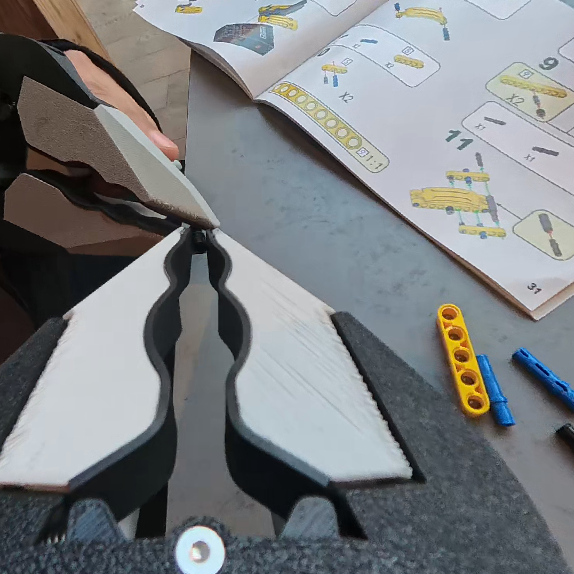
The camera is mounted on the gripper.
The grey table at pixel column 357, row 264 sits 0.20 meters from the camera.
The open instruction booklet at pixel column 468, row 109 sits 0.22 meters from the camera.
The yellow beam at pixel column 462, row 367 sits 0.17 meters from the camera.
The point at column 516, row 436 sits 0.16 meters from the camera.
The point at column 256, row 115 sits 0.25 meters from the camera.
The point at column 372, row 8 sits 0.27 meters from the camera.
